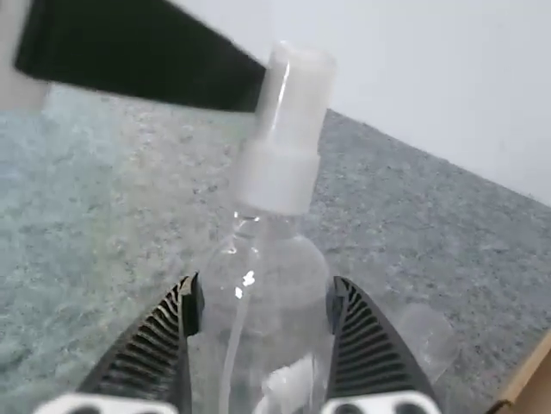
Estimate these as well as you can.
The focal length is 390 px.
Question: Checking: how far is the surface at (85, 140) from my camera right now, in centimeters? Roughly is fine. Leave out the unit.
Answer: 39

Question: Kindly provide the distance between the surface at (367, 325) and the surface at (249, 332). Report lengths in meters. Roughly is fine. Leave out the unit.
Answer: 0.04

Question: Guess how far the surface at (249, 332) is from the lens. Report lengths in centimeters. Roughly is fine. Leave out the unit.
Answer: 12

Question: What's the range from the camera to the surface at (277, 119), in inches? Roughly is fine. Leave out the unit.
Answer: 4

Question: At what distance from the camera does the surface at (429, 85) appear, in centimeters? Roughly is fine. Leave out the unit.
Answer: 47

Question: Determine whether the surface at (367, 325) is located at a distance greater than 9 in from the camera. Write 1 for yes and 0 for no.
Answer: 0

